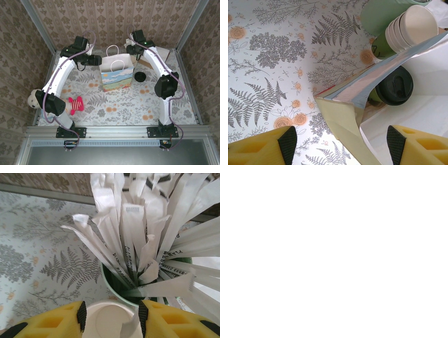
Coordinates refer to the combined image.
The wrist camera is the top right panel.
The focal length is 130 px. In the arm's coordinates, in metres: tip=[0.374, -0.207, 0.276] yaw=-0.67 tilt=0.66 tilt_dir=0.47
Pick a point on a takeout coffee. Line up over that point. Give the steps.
Takeout coffee: pixel (395, 86)
Spot straight below the gripper: (309, 110)
Error right in the image: about 0.156 m
Error up in the image: about 0.050 m
Image right, in the arm's axes = (cos(yaw), sin(yaw)) = (cos(-0.67), sin(-0.67)) = (0.784, -0.621)
Image up, in the arm's axes = (-sin(yaw), cos(yaw)) = (0.621, 0.784)
Move = error right * image right + error up * image up = 0.156 * (0.784, -0.621) + 0.050 * (0.621, 0.784) = (0.153, -0.058) m
New position = tip + move = (0.374, -0.207) + (0.153, -0.058) = (0.527, -0.265) m
Length of the move = sqrt(0.153^2 + (-0.058)^2) = 0.164 m
Already lined up (within 0.02 m)? 0.164 >= 0.02, so no
